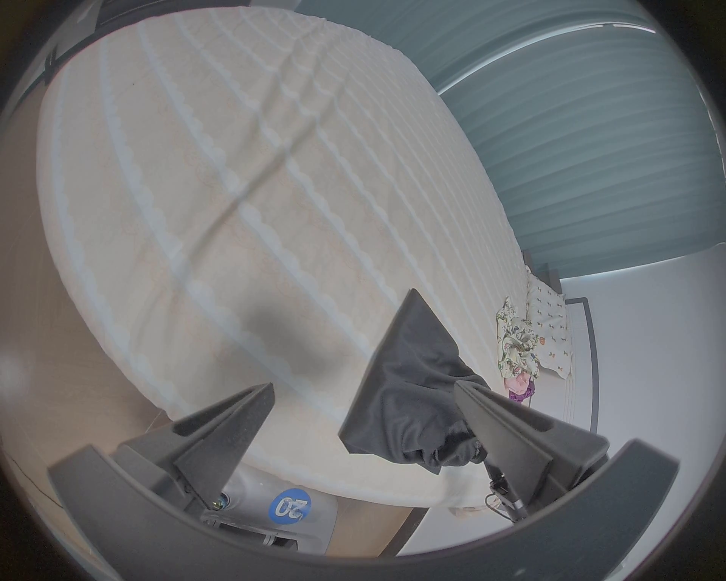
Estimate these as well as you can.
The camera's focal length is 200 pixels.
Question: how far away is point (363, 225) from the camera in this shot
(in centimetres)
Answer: 24.4

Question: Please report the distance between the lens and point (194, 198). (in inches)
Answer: 5.0

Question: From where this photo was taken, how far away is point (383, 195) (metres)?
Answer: 0.279

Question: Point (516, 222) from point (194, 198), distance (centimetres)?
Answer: 186.8

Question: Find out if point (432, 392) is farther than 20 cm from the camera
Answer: Yes.

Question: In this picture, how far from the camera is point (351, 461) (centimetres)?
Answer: 18.2

